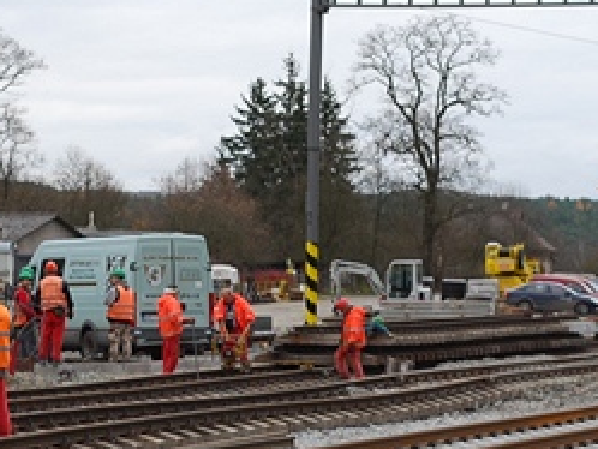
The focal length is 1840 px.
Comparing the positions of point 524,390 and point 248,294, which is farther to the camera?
point 248,294

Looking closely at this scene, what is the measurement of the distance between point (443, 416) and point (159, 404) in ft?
12.3

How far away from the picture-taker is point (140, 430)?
62.0ft

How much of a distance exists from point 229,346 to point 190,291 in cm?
487

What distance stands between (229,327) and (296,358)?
1.35 m

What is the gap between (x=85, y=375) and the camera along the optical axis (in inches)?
1130

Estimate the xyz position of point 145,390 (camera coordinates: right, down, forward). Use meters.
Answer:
(-2.01, 2.17, 23.98)

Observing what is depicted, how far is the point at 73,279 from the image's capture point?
3335 centimetres

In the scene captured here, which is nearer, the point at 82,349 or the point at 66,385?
the point at 66,385

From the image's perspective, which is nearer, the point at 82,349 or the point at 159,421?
the point at 159,421

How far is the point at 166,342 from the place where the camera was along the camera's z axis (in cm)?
2825

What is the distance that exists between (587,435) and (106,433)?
4916 mm

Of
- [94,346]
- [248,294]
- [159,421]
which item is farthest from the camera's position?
[248,294]

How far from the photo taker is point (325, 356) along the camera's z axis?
29.3m

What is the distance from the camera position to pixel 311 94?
30990 millimetres

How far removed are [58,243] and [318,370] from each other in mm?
7718

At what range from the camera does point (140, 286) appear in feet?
107

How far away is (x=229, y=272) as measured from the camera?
212 feet

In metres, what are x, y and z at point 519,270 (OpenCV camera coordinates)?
(8.64, 1.79, 72.17)

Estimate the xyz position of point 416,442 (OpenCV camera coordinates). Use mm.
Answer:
(1140, 2118, 17818)

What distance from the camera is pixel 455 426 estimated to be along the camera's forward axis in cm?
1958

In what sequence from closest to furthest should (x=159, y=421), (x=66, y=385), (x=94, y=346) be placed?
(x=159, y=421) < (x=66, y=385) < (x=94, y=346)

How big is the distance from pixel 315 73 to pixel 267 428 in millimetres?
11954
